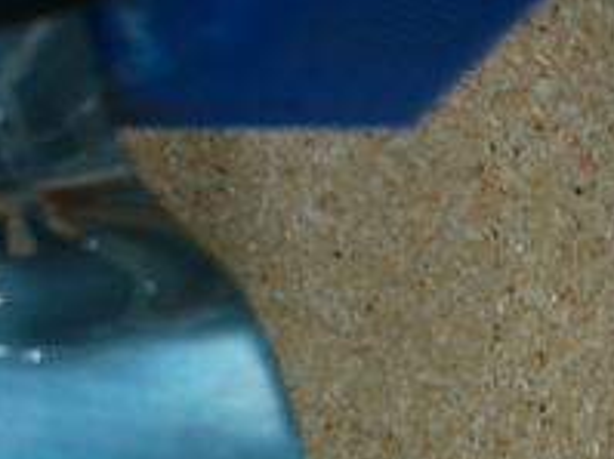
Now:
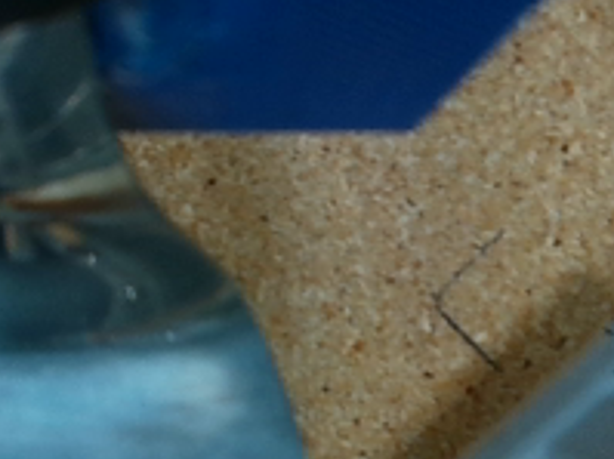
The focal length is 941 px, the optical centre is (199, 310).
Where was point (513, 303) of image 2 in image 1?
out of view
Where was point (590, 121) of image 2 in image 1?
[564, 384]
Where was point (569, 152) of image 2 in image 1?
[546, 412]
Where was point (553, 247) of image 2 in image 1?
out of view
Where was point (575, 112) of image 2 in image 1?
[550, 378]
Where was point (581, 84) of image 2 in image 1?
[555, 354]
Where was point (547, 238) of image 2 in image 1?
out of view
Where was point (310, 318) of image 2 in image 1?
out of view
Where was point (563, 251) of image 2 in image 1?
out of view
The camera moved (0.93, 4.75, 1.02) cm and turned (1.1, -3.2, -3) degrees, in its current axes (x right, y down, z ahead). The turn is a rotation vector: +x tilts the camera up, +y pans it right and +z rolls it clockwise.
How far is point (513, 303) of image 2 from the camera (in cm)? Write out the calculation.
Same point in image 1: out of view, so can't triangulate
Estimated depth ~ 15.1 cm
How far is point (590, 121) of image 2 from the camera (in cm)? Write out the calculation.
Same point in image 1: (564, 384)
Lens distortion: small
Corrected for the turn = (564, 384) rotated by (-1.1, 3.2, 3) degrees = (622, 425)
Disparity in y = 425 - 121 = 304 px
Pixels from centre = 425 - 310 = 115 px
Depth = (focal length * move down - pixels from centre * move ahead) / disparity = (941 * 4.75 - 115 * 1.02) / 304 = (4469.75 - 117.3) / 304 = 4352.45 / 304 = 14.3 cm
